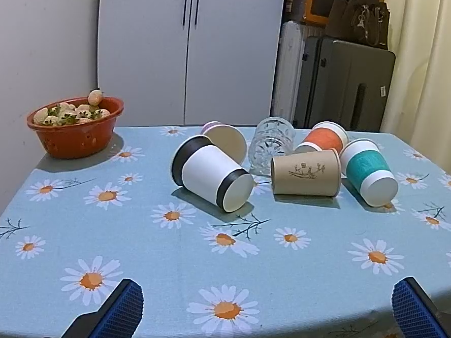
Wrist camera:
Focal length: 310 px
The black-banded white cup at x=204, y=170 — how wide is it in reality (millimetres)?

61 millimeters

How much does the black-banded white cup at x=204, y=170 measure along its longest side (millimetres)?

107 millimeters

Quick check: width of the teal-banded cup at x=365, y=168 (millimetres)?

60 millimeters

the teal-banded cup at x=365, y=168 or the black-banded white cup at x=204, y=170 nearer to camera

the black-banded white cup

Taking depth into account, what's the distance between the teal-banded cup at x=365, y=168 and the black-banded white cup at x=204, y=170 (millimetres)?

225 millimeters

